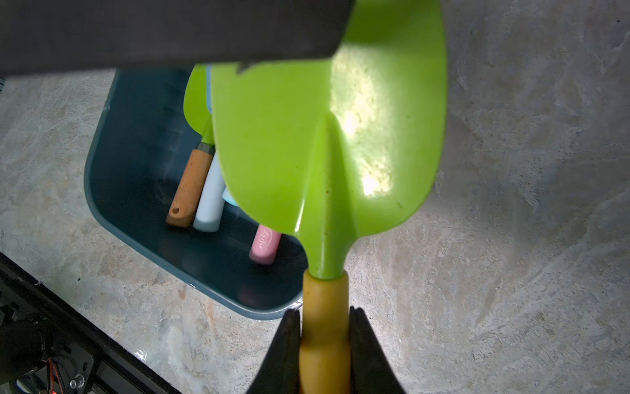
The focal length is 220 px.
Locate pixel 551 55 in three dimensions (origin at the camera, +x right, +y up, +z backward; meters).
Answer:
(0.207, 0.116, -0.196)

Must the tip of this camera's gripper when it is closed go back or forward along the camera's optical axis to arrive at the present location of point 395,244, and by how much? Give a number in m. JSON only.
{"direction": "forward", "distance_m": 0.120}

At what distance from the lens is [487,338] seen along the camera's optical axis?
19.6 cm

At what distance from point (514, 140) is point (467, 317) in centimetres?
15.4

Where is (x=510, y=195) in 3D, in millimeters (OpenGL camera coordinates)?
(171, 0, -197)

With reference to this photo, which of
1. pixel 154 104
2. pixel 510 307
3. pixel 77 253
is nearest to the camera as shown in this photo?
pixel 510 307

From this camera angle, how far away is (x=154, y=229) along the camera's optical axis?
0.212 meters

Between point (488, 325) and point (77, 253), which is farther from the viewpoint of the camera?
point (77, 253)

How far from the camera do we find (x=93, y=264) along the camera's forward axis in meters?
0.295

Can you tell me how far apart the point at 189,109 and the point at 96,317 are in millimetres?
282

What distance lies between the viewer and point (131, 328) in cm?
27.8

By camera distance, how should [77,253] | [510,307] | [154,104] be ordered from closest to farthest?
[510,307]
[154,104]
[77,253]

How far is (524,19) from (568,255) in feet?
0.659

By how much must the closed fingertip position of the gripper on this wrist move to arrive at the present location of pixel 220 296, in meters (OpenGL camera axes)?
(-0.078, -0.023, -0.077)

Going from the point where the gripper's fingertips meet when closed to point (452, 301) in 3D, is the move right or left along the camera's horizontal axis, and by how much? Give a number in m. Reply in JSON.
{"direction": "right", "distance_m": 0.122}

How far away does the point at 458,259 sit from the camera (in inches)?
8.01

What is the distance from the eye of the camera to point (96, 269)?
0.294 metres

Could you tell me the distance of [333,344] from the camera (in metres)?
0.070

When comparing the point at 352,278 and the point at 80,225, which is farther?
the point at 80,225

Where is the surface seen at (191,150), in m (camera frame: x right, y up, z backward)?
(-0.152, 0.050, -0.263)

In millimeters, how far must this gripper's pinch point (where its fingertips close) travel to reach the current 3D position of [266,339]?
182

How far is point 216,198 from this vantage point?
0.234 m

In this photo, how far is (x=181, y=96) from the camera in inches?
10.21

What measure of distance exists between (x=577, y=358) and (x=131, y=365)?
462 millimetres

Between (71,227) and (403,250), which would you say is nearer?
(403,250)

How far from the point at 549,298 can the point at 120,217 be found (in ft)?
1.277

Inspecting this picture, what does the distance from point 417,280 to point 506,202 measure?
0.335ft
